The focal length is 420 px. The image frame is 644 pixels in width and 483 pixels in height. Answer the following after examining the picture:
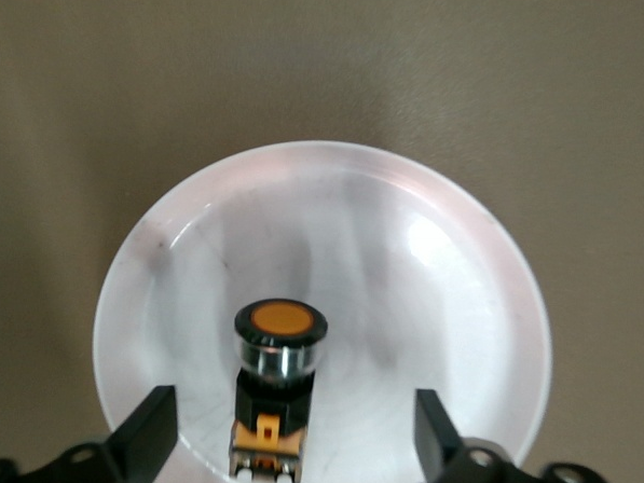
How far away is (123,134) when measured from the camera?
0.170 meters

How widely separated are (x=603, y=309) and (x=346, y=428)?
0.400 feet

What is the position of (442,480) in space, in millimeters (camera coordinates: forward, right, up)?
(95, 28, -56)

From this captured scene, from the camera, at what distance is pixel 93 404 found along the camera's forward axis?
0.634 ft

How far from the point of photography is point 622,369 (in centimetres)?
17.9

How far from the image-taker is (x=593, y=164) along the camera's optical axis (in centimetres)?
16.4

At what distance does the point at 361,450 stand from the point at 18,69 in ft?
0.700

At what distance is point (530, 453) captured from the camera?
188 millimetres

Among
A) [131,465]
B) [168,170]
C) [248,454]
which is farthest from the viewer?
[168,170]

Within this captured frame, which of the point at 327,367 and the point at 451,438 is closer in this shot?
the point at 451,438

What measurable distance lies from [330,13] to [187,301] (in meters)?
0.128

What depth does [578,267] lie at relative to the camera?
0.172 m

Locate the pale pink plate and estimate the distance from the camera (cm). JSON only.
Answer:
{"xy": [443, 280], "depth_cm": 16.6}

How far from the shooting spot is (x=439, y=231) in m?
0.161

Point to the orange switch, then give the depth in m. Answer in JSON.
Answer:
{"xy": [276, 392], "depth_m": 0.148}

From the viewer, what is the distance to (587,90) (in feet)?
0.523

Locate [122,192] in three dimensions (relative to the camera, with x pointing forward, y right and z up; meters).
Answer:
(0.174, -0.083, 0.020)

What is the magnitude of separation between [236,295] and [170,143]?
0.067 metres

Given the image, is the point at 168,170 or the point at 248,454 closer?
the point at 248,454
